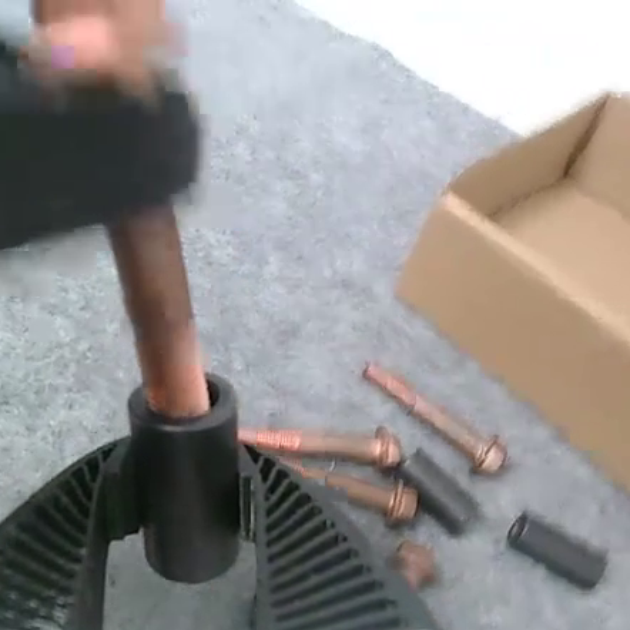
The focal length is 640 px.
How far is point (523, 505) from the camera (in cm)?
29.0
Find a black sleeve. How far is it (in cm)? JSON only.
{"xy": [186, 485], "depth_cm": 11.6}
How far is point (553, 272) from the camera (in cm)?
27.9
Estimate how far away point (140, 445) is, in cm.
11.6
